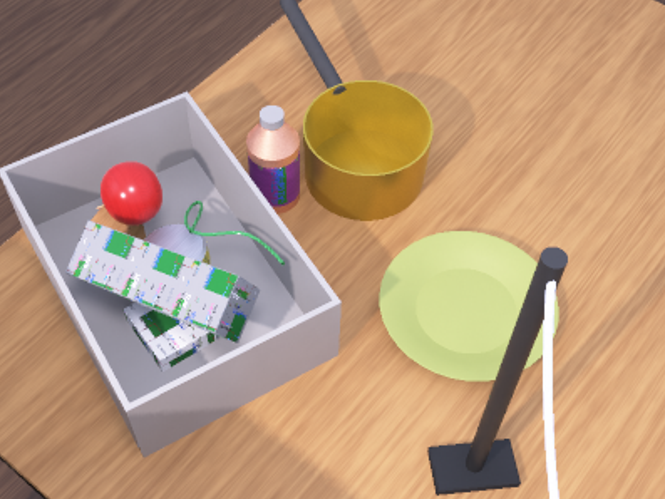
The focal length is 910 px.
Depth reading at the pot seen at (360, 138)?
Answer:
51.4 in.
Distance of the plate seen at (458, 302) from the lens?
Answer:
45.1 in.
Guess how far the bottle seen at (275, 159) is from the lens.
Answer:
44.9 in.
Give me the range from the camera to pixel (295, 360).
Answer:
41.3 in.
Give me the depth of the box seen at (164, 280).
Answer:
39.4 in.
